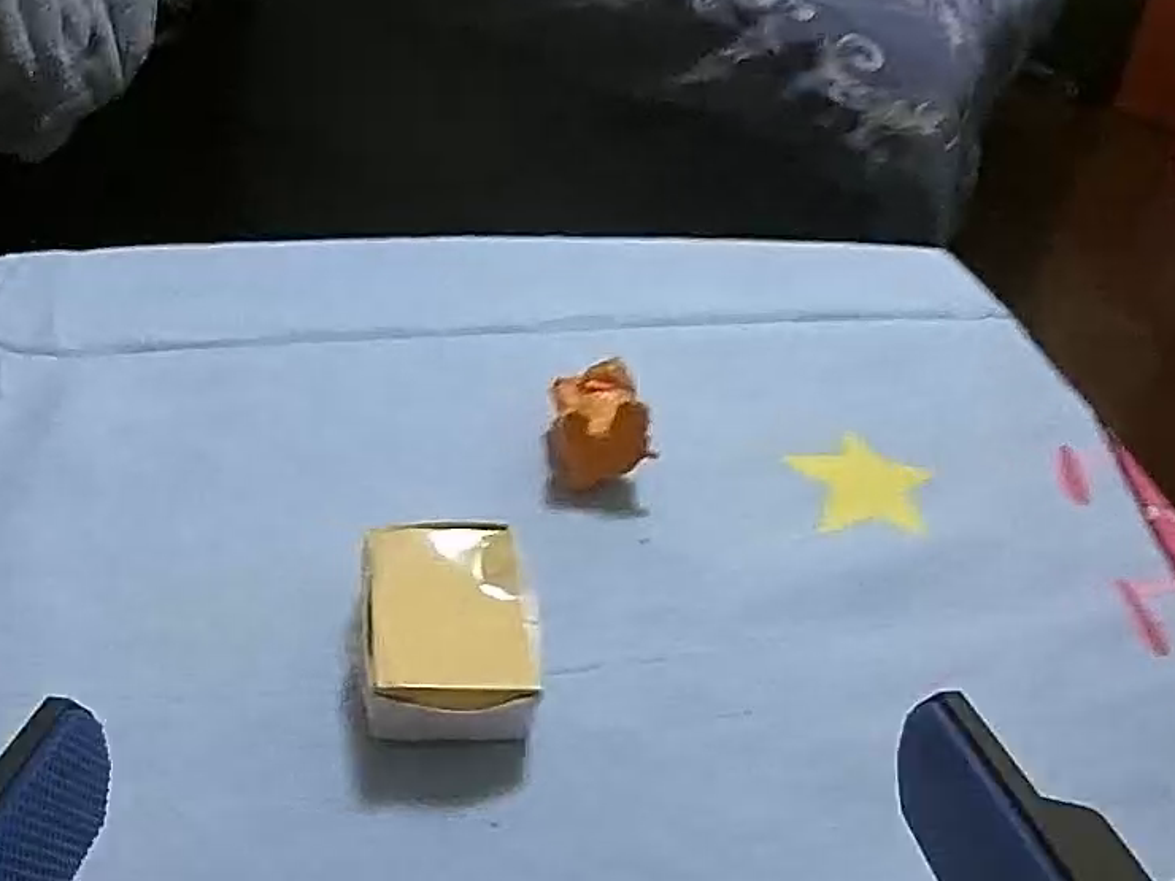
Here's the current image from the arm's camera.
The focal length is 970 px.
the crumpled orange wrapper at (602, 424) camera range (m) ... 0.27
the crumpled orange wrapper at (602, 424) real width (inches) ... 1
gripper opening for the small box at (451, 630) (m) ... 0.04
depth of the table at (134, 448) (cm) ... 27
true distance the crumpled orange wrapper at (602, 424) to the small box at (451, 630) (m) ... 0.08
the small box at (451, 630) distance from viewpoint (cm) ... 21
